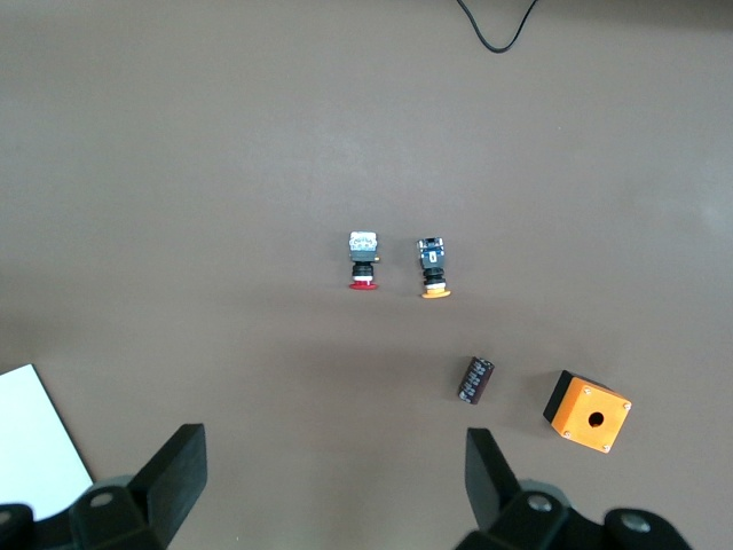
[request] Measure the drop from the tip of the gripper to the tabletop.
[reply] 18 inches
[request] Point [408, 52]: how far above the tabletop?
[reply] 0 inches
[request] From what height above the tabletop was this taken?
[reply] 24 inches
